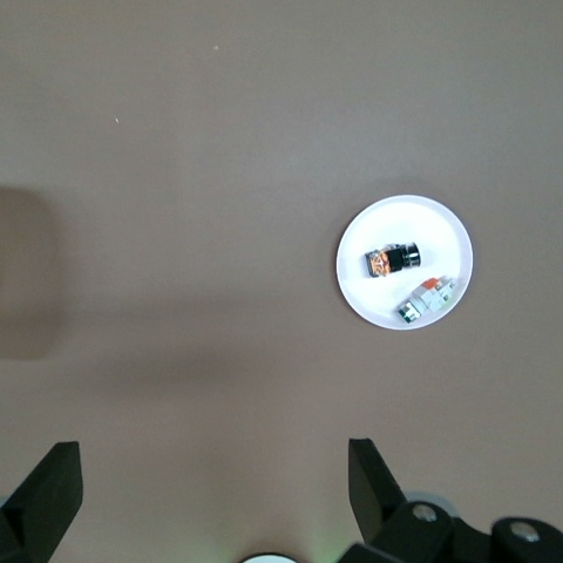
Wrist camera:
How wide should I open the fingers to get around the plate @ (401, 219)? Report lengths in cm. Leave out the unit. 18.3
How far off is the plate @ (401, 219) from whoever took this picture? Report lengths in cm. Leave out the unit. 62.0
